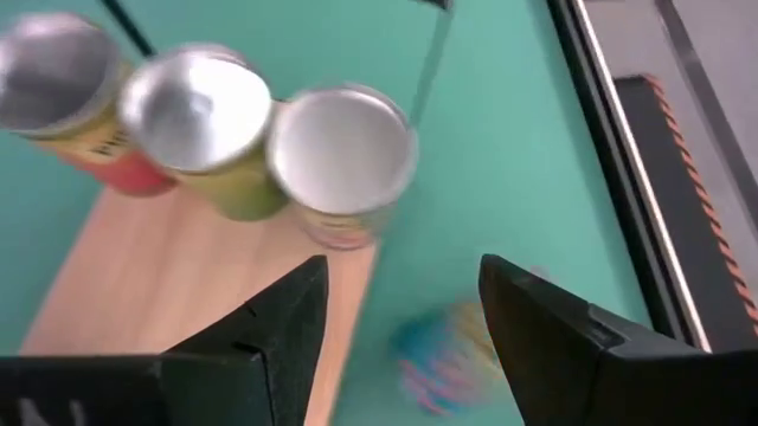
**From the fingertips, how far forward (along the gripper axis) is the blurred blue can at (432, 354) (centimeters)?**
13.9

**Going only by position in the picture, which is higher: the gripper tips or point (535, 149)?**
point (535, 149)

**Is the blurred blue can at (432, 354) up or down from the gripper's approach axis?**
down

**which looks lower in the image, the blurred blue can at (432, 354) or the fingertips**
the blurred blue can at (432, 354)

